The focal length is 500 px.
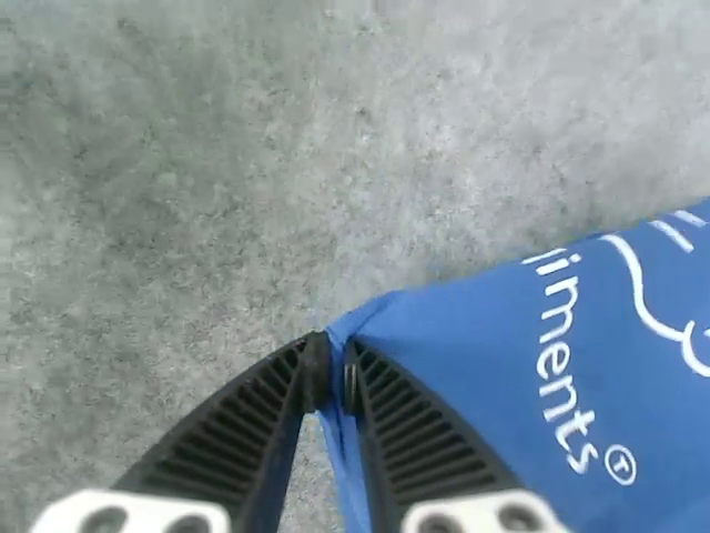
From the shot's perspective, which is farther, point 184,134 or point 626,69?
point 626,69

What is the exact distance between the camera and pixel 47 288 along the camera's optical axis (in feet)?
0.580

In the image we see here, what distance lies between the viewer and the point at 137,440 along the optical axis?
184 mm

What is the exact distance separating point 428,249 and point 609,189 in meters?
0.081

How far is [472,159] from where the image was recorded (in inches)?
7.79

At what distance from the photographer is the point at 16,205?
174 mm

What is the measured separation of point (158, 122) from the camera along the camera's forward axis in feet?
0.588

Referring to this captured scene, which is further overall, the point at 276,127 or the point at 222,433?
the point at 276,127

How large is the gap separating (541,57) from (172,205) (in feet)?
0.506

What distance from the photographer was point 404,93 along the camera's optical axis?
193 mm

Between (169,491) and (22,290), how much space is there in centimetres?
13.5

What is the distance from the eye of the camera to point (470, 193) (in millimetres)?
198

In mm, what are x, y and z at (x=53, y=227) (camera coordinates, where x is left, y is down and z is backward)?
(110, -14, -176)

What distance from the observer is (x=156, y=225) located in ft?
0.593

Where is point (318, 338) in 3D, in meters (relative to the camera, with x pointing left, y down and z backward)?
(0.012, 0.019, -0.130)

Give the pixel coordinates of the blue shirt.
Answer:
(499, 368)

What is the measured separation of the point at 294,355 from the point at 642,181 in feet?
0.556

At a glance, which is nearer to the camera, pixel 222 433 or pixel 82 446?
pixel 222 433
